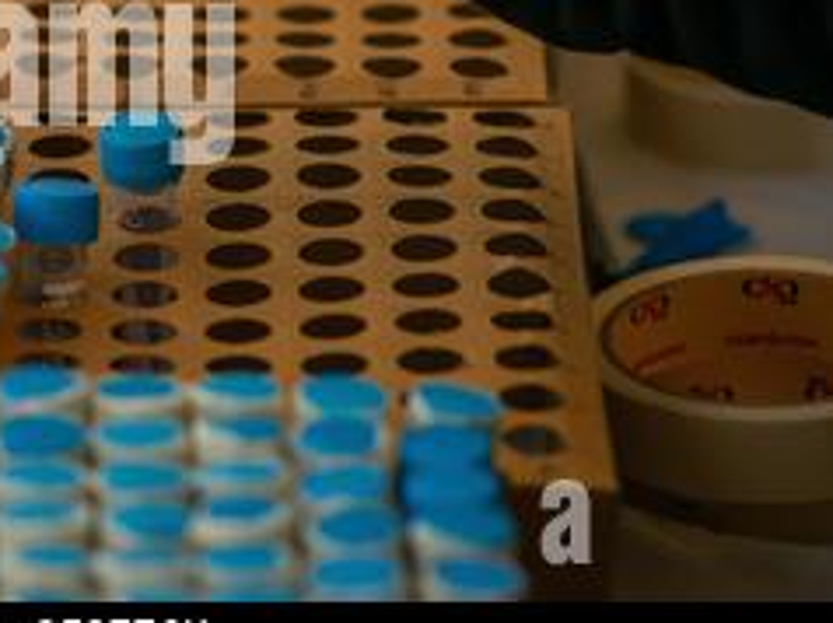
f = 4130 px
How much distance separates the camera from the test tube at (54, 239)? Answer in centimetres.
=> Around 85 centimetres.
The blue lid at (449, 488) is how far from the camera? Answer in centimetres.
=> Roughly 75 centimetres from the viewpoint.
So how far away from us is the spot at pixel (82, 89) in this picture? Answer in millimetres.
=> 956 millimetres from the camera.
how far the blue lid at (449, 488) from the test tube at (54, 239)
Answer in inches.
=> They're about 5 inches apart.
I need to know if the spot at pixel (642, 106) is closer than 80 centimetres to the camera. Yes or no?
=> No.
